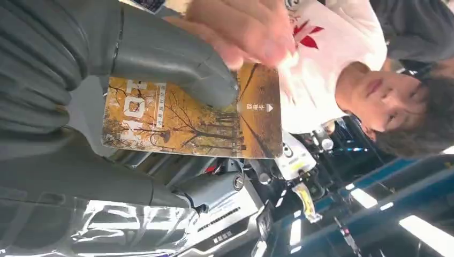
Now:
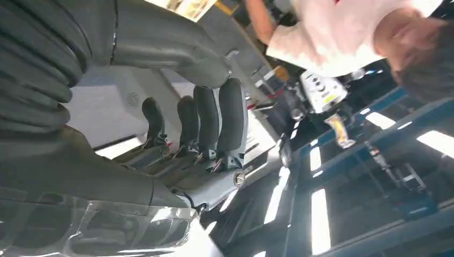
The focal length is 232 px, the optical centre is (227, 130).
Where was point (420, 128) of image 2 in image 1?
[401, 211]
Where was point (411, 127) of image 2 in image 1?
[392, 209]
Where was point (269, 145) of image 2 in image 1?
[250, 211]
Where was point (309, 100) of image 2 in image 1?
[277, 166]
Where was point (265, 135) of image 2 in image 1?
[248, 200]
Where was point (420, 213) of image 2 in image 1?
out of view
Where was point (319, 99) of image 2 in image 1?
[287, 165]
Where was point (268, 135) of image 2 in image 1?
[250, 200]
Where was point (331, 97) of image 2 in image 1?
[300, 165]
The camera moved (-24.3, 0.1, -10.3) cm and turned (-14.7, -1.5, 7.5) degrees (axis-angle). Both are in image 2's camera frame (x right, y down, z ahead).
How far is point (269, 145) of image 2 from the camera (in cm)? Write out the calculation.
Match in image 1: (250, 211)
Lens distortion: small
With the camera's turn undone = (250, 211) rotated by (14.7, 1.5, -7.5) degrees = (261, 145)
Parallax in x = 261 - 269 = -8 px, too small to triangulate
Estimated depth: about 641.4 cm
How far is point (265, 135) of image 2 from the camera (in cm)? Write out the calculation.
Match in image 1: (248, 200)
Lens distortion: small
With the camera's turn undone = (248, 200) rotated by (14.7, 1.5, -7.5) degrees = (258, 135)
Parallax in x = 258 - 265 = -7 px, too small to triangulate
Estimated depth: about 638.2 cm
